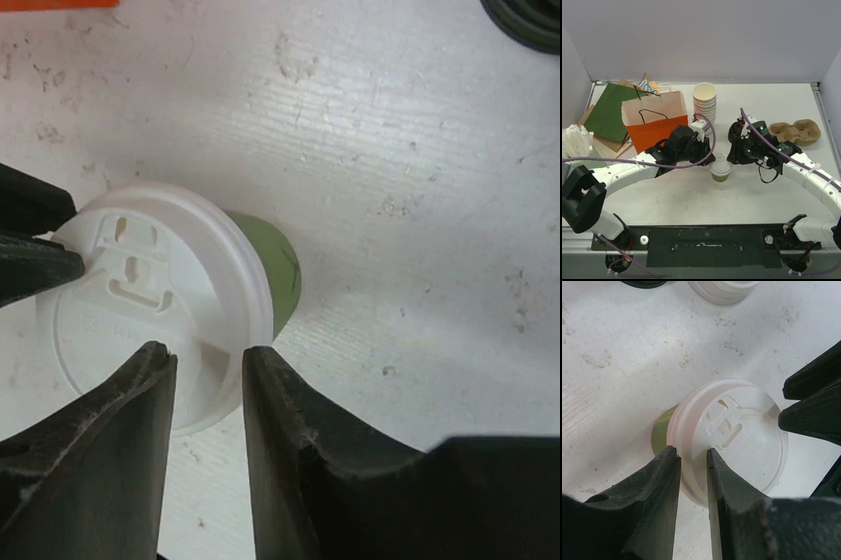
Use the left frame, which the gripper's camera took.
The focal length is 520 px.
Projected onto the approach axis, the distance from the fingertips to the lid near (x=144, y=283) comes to 0.026 m.
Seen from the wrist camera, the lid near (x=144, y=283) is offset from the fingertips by 0.020 m left.
